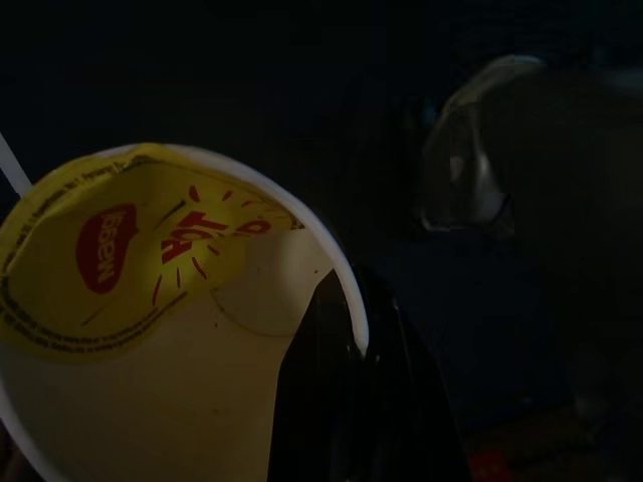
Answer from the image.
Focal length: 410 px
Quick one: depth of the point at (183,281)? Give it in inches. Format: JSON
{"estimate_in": 4.6}
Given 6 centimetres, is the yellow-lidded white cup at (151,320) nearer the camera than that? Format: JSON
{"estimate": false}
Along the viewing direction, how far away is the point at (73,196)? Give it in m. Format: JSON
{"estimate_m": 0.065}
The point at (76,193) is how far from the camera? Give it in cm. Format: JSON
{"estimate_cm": 6.4}
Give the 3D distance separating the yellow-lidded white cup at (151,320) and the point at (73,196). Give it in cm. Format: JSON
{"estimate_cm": 5.6}
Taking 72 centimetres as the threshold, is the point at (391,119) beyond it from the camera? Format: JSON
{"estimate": false}
